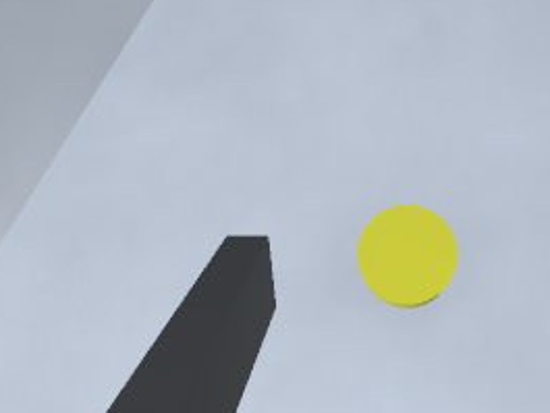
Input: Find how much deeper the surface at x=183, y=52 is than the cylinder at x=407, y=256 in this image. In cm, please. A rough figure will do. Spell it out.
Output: seven centimetres
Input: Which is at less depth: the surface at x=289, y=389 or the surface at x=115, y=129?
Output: the surface at x=289, y=389
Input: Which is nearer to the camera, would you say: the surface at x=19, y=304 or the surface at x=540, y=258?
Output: the surface at x=540, y=258
